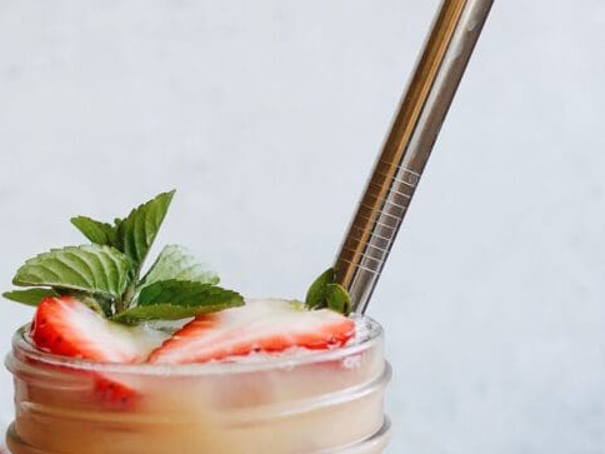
> How far does the mint sprig seen at column 124, row 270 lie from the point of view of this shot?
(A) 23.7 cm
(B) 43.9 cm
(C) 12.8 cm
(D) 6.9 cm
B
> Let me know the depth of the gold stainless steel straw seen at column 429, row 93.
(A) 30.0 cm
(B) 20.7 cm
(C) 43.4 cm
C
> Let me know whether the sliced strawberry seen at column 254, row 333 is farther from the camera than 100 cm.
(A) No
(B) Yes
A
> What's the z-distance of the spot at pixel column 353, row 0 from the camera?
(A) 43.0 cm
(B) 95.1 cm
(C) 28.9 cm
(D) 63.9 cm
D
> Tell me how far into the scene the spot at pixel column 49, row 153 sits, measured from the camera.
(A) 41.9 cm
(B) 159.2 cm
(C) 65.4 cm
(D) 102.0 cm
C
